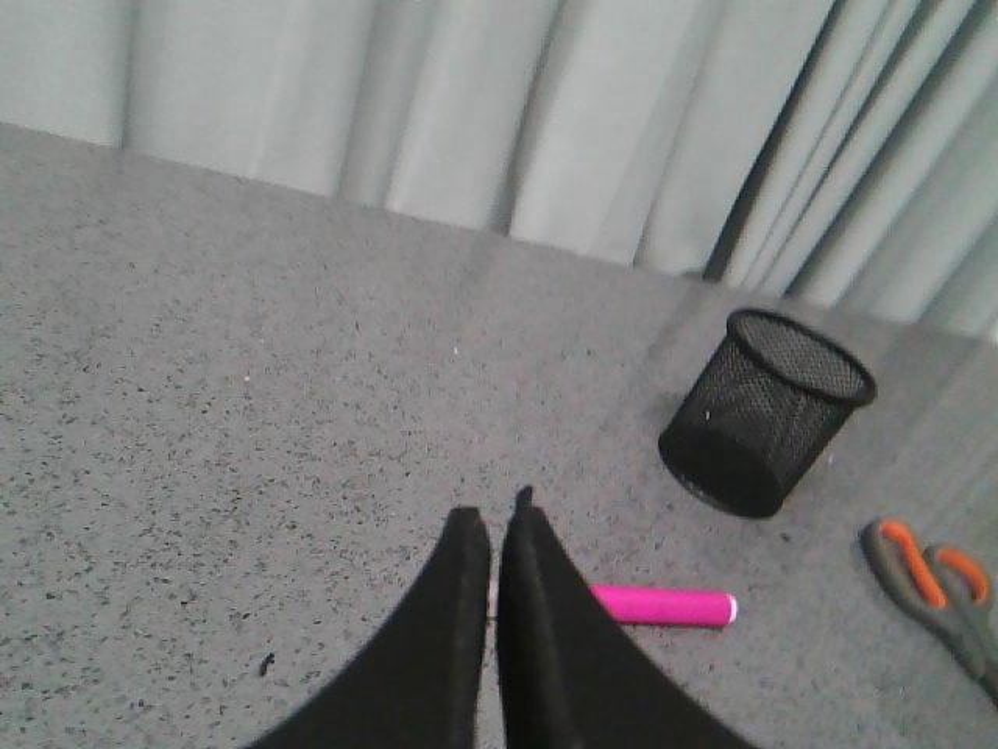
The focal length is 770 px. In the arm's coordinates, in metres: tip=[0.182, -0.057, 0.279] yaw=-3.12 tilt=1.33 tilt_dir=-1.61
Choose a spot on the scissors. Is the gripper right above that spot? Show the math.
Scissors: at (941, 585)
Where the gripper would land: below the image
Gap right in the image: about 0.322 m
Gap up in the image: about 0.210 m
Image right, in the arm's axes = (cos(yaw), sin(yaw)) = (cos(-3.12), sin(-3.12)) = (-1.000, -0.022)
Image up, in the arm's axes = (-sin(yaw), cos(yaw)) = (0.022, -1.000)
Move = gap right * image right + gap up * image up = 0.322 * (-1.000, -0.022) + 0.210 * (0.022, -1.000) = (-0.317, -0.217) m
Target = tip + move = (0.182, -0.057) + (-0.317, -0.217) = (-0.135, -0.274) m
Distance to move = sqrt((-0.317)^2 + (-0.217)^2) = 0.384 m
Lined up (within 0.02 m)? 0.384 >= 0.02, so no
